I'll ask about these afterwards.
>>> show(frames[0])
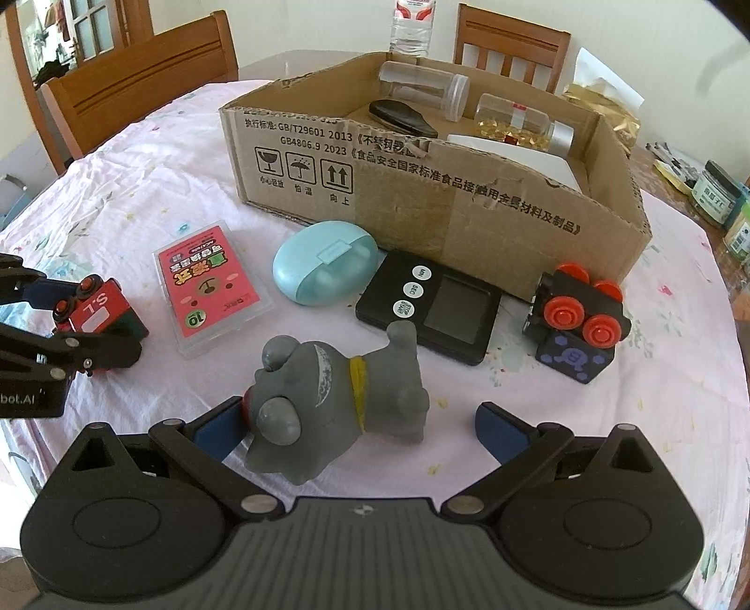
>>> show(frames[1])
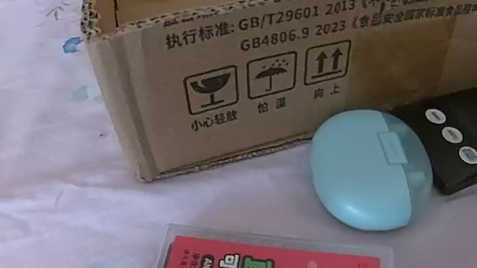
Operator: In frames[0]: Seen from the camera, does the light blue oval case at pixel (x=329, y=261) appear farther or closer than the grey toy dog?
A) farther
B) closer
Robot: A
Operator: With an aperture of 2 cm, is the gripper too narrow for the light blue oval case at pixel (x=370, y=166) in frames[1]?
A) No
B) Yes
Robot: B
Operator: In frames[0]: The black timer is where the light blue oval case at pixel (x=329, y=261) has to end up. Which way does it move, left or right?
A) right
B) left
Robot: A
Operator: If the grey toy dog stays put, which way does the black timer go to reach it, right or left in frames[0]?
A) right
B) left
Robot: B
